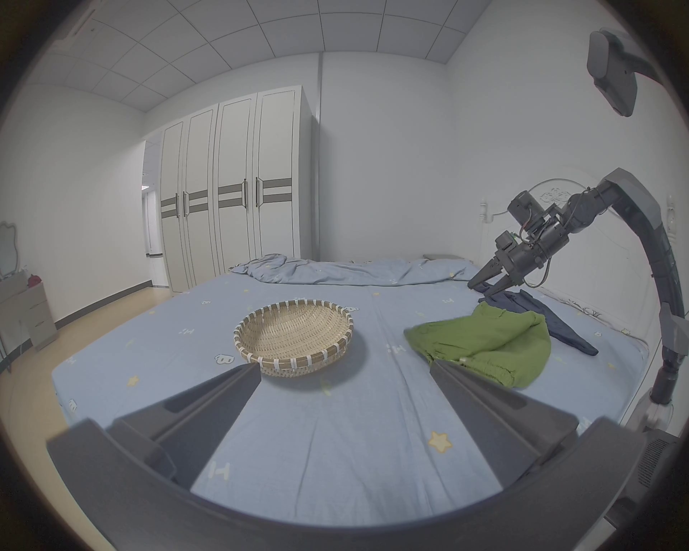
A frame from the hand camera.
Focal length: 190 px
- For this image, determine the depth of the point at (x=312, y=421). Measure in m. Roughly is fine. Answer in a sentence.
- Its depth is about 0.24 m.
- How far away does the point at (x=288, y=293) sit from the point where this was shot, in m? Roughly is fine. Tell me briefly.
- Roughly 0.79 m from the viewpoint.
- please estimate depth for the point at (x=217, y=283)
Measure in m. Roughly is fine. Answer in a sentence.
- That's 0.91 m.
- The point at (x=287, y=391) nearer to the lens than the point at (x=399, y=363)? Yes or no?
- yes
